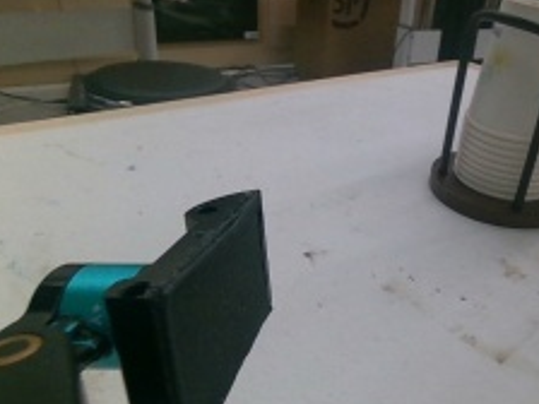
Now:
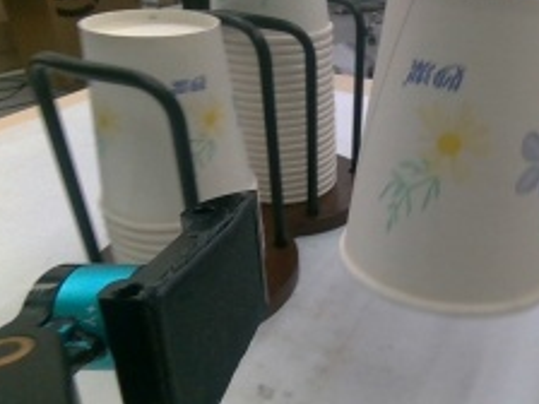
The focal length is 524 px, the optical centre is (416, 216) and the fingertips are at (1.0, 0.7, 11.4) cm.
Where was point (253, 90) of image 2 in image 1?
out of view
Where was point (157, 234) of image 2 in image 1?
[512, 143]
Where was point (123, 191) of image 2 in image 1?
[494, 108]
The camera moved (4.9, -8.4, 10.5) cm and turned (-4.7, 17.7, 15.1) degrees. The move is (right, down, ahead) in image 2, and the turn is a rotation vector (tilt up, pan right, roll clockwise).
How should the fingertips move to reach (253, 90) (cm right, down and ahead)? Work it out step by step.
Same point in image 1: out of view, so can't triangulate
Depth ≈ 26.8 cm
Right of the camera = (x - centre x) × depth / focal length = (253 - 416) × 26.8 / 524 = -8.3 cm
Down from the camera = (y - centre y) × depth / focal length = (90 - 216) × 26.8 / 524 = -6.4 cm
Offset = (right, down, depth) - fingertips = (-8.3, -6.4, 26.8) - (1.0, 0.7, 11.4) = (-9.3, -7.1, 15.4) cm
Between the fingers? no
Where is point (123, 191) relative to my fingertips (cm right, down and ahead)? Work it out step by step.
Same point in image 1: (494, 108)
Lens distortion: small
With the camera's turn undone = (494, 108) rotated by (4.7, -17.7, -15.1) degrees = (295, 66)
Parallax in x = 295 - 123 = 172 px
Pixels from centre = 295 - 416 = -121 px
Depth = (focal length × move right - pixels from centre × move ahead) / parallax = (524 × 4.9 - (-121) × 10.5) / 172 = (2567.6 - (-1270.5)) / 172 = 3838.1 / 172 = 22.3 cm
Right of the camera = (x - centre x) × depth / focal length = (123 - 416) × 22.3 / 524 = -12.5 cm
Down from the camera = (y - centre y) × depth / focal length = (191 - 216) × 22.3 / 524 = -1.1 cm
Offset = (right, down, depth) - fingertips = (-12.5, -1.1, 22.3) - (1.0, 0.7, 11.4) = (-13.5, -1.8, 10.9) cm
Between the fingers? no
